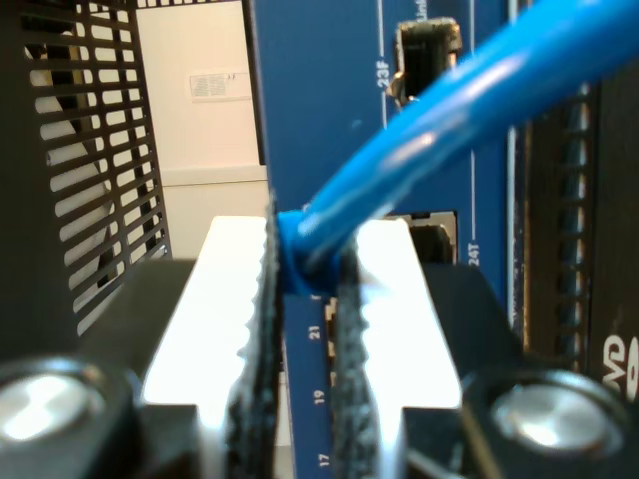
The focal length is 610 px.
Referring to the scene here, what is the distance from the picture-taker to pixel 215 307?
82 millimetres

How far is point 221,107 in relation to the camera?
230.6 centimetres

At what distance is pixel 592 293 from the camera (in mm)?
106

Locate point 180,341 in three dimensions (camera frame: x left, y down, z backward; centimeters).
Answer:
(1.7, 1.3, -7.5)

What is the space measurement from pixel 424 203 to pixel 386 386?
0.05 meters

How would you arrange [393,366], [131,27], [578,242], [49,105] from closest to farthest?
[393,366] → [578,242] → [49,105] → [131,27]

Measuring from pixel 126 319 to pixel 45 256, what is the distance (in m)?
0.27

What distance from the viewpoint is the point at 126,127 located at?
1.494 feet

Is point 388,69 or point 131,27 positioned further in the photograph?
point 131,27

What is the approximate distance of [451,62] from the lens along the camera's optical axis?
0.350ft

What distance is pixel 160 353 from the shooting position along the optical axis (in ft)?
0.24

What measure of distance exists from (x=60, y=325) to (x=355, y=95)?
0.28 m

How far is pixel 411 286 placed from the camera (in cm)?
8.8

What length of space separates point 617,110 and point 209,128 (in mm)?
2302

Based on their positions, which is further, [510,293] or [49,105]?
[49,105]

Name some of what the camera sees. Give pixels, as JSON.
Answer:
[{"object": "bright-blue cable", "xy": [480, 90]}]

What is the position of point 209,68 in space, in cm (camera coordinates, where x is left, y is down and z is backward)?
(41.1, -63.9, -229.0)

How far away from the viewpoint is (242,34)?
2276 millimetres
